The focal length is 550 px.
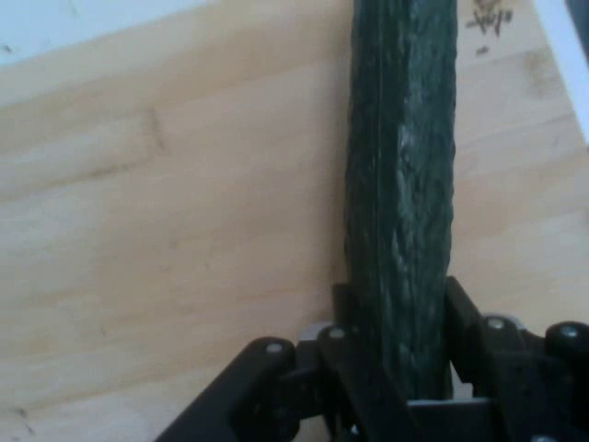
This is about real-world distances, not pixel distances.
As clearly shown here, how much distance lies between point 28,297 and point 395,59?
0.627ft

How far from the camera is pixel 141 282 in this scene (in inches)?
9.80

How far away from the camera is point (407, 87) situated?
17.0 centimetres

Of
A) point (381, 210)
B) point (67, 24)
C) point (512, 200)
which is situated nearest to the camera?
point (381, 210)

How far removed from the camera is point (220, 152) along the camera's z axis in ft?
0.840

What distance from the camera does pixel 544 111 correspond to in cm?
24.0

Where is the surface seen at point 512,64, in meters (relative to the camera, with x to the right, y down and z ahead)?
(0.095, -0.068, 0.246)

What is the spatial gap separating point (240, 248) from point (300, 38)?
0.103 metres

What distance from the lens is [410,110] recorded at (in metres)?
0.169

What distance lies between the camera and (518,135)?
239mm

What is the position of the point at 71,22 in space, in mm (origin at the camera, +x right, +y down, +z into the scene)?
(-111, -99, 280)

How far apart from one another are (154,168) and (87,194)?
0.109ft

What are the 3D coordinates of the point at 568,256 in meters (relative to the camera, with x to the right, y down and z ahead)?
(0.110, 0.015, 0.227)

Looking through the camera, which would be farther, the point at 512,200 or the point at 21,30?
the point at 21,30

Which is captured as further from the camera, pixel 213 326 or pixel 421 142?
pixel 213 326

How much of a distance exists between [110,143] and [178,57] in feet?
0.170

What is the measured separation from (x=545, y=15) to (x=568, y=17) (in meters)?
0.010

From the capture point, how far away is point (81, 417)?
238 millimetres

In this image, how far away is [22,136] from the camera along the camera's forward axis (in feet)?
0.886

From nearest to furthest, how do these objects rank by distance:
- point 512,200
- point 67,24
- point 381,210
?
point 381,210, point 512,200, point 67,24

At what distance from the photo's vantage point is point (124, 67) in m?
0.270

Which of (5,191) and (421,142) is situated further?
(5,191)

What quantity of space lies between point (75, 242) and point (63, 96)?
0.239ft
